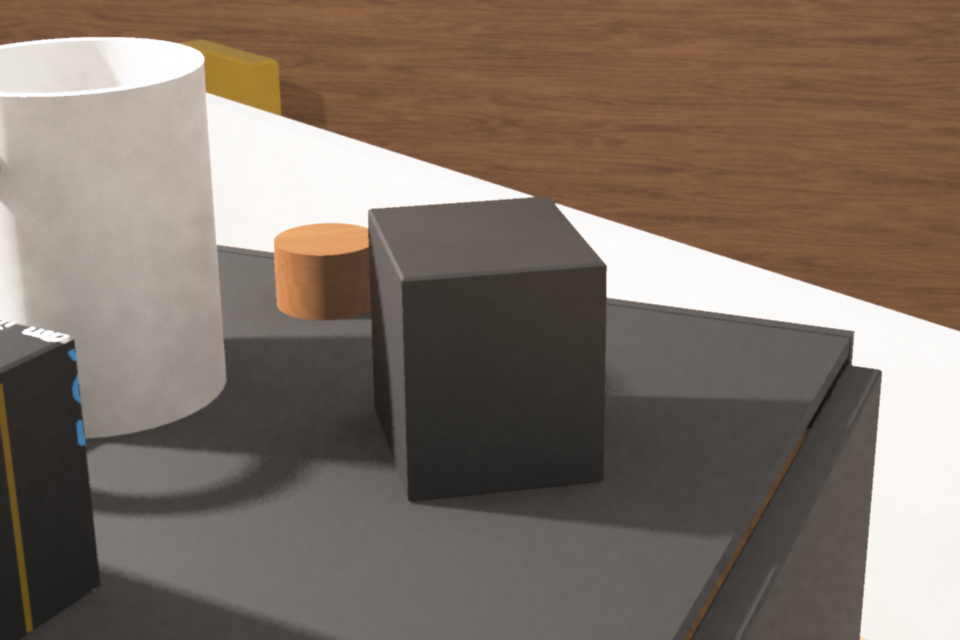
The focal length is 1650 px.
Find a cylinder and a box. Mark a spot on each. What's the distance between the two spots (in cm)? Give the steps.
Cylinder: pixel (323, 271), depth ≈ 55.9 cm
Box: pixel (487, 346), depth ≈ 42.8 cm
Gap in the image plane ≈ 6.0 cm
Depth gap = 55.9 - 42.8 = 13.1 cm
Distance = √(gap in the image plane² + depth gap²) = √(6.0² + 13.1²) = 14.4 cm
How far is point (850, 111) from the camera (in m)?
2.471
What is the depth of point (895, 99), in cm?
245.1
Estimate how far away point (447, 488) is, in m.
0.440
